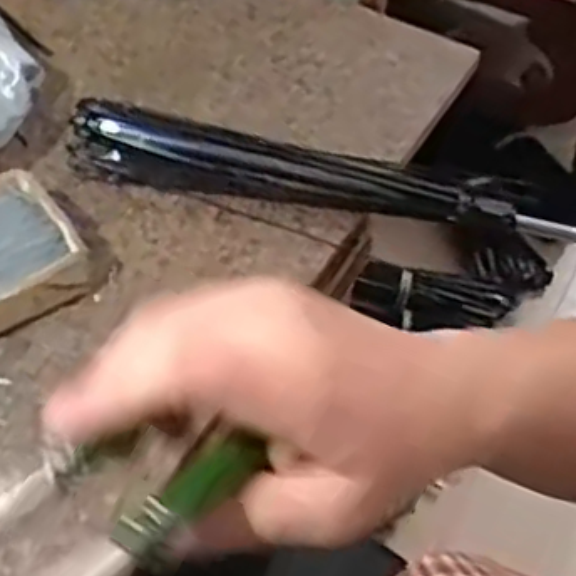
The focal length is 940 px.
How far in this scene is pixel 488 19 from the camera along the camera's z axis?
1667mm

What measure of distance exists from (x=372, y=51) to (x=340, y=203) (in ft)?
0.58

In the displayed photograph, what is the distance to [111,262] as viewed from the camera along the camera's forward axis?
0.58 meters

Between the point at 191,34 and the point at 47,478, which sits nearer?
the point at 47,478

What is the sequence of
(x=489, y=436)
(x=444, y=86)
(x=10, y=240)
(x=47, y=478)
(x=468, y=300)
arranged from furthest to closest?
1. (x=468, y=300)
2. (x=444, y=86)
3. (x=10, y=240)
4. (x=489, y=436)
5. (x=47, y=478)

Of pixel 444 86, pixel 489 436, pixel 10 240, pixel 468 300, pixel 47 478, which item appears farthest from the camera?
pixel 468 300

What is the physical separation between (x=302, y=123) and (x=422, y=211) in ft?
0.39

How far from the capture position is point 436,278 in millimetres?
1504

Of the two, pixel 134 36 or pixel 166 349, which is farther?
pixel 134 36

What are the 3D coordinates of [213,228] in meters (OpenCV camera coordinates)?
(-0.048, -0.039, 0.602)

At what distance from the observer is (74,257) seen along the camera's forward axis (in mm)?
534

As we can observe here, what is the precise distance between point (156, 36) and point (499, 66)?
1059mm

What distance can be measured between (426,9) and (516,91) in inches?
8.88

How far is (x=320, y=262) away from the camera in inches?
23.45

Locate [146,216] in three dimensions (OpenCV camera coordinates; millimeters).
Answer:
(-92, -47, 606)

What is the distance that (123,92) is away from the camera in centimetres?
68.8

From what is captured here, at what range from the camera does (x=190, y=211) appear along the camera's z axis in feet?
1.98

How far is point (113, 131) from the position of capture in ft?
2.03

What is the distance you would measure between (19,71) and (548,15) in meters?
1.14

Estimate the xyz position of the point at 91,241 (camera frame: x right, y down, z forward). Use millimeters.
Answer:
(-127, -30, 597)

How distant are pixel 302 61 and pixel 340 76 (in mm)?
32

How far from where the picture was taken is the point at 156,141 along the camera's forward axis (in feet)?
2.03

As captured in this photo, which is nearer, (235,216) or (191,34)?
(235,216)
